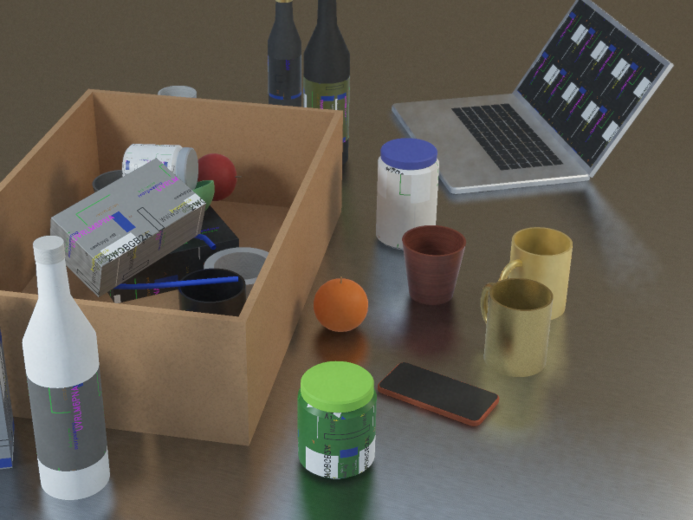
which nearer the surface at (x=76, y=291) vs the jar located at (x=336, y=419) ... jar located at (x=336, y=419)
the phone located at (x=438, y=393) camera range (m) ... 1.56
depth to the cup located at (x=432, y=270) (m) ... 1.72
depth order the surface at (x=528, y=205) vs the box located at (x=128, y=225) - farther ... surface at (x=528, y=205)
the surface at (x=300, y=96) z-depth (m) ... 2.29
closer to viewer the surface at (x=337, y=331) vs the surface at (x=619, y=100) ... surface at (x=337, y=331)
distance camera to the surface at (x=445, y=123) (m) ... 2.26
distance from camera to the surface at (x=358, y=133) (m) ... 2.25
